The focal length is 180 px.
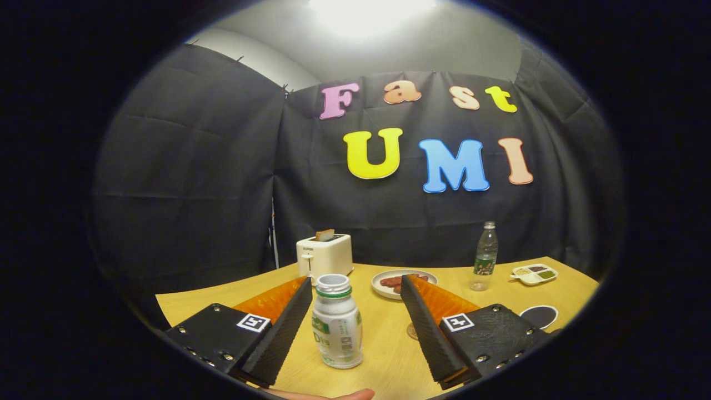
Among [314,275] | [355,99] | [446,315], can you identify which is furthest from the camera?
[355,99]

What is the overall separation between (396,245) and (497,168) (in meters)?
0.69

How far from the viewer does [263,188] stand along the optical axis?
3.195ft

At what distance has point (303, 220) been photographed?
1013mm

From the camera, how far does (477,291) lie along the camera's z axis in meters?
0.36

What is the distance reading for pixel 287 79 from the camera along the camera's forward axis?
1.18 meters

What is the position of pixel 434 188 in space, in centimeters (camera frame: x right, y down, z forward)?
(33.9, -10.3, 80.5)

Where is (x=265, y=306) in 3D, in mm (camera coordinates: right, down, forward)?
(-58, 69, 83)

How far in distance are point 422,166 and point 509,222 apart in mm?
559

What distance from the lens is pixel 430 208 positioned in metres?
0.81

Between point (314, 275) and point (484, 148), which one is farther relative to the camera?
point (484, 148)

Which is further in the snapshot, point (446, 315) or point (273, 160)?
point (273, 160)

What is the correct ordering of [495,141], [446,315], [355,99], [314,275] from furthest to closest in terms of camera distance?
1. [355,99]
2. [495,141]
3. [314,275]
4. [446,315]

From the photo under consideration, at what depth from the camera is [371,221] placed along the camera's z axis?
883 mm

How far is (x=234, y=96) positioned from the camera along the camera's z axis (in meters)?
0.68

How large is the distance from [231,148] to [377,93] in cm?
94.4

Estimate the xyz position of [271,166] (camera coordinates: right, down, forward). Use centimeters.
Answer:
(-57.2, -29.6, 102.7)

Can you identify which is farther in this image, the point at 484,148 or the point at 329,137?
the point at 329,137

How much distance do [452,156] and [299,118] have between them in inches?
39.81

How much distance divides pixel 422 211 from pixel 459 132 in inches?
20.72

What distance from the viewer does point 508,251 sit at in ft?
2.22

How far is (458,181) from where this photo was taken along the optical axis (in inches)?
30.40

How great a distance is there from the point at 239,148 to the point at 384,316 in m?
1.09
